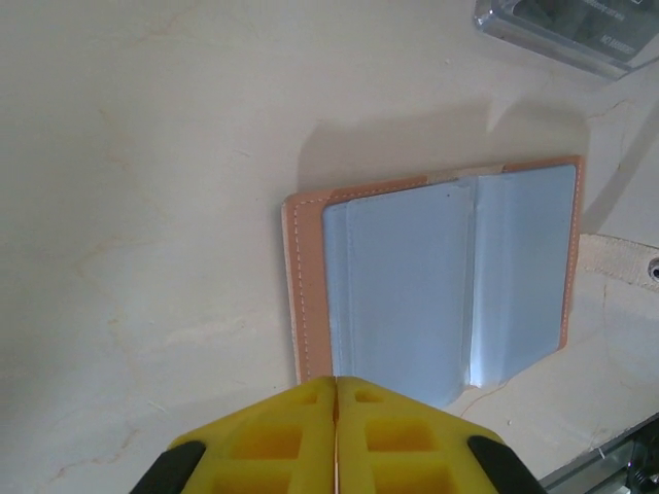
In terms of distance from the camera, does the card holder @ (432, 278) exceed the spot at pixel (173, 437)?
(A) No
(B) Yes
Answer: (B) Yes
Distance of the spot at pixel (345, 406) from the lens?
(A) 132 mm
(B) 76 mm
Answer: (B) 76 mm
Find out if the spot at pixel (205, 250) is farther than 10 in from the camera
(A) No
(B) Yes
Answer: (A) No
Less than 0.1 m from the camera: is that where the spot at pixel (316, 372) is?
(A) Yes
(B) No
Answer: (B) No
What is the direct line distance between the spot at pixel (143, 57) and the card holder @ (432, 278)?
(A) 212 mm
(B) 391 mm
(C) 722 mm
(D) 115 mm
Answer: (D) 115 mm
